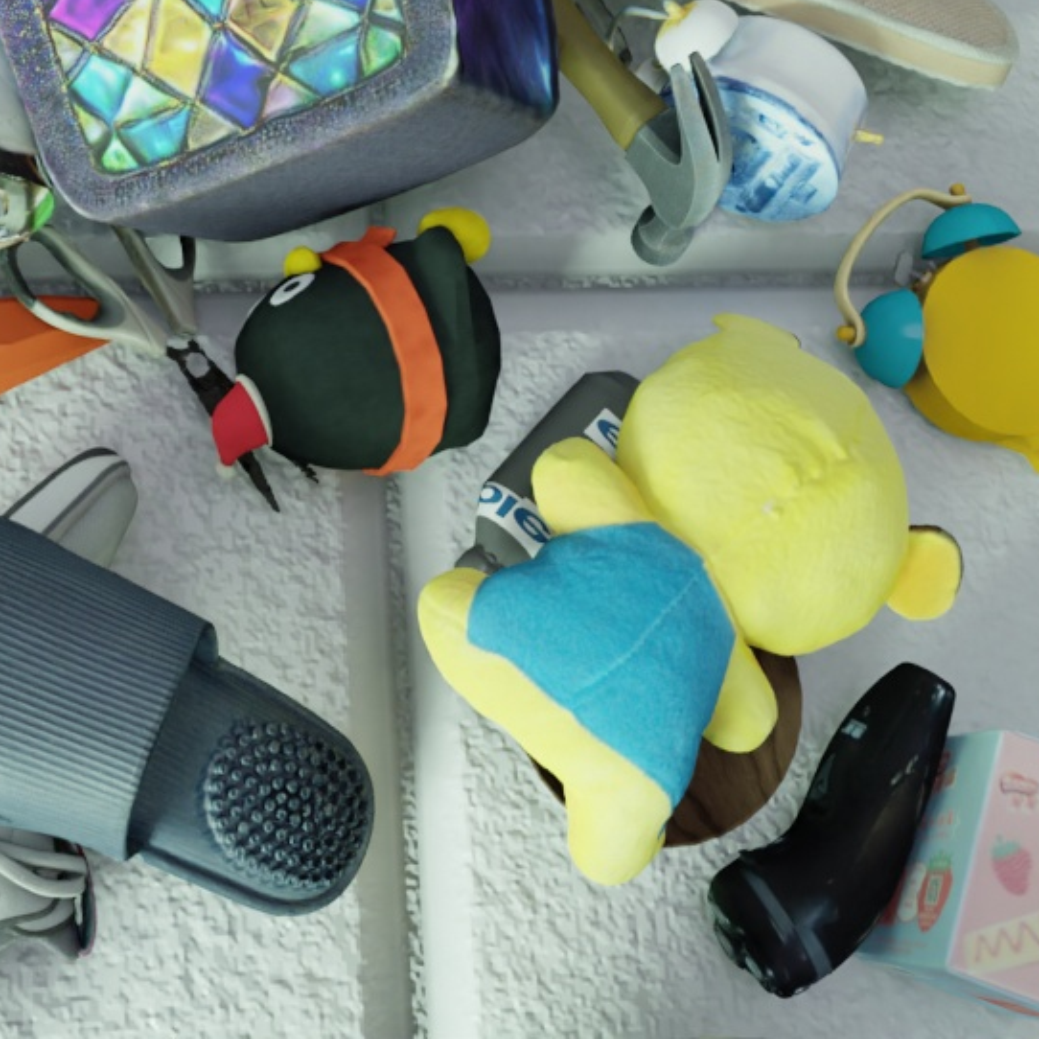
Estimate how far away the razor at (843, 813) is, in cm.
69.6
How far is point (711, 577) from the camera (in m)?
0.637
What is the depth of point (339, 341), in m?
0.662
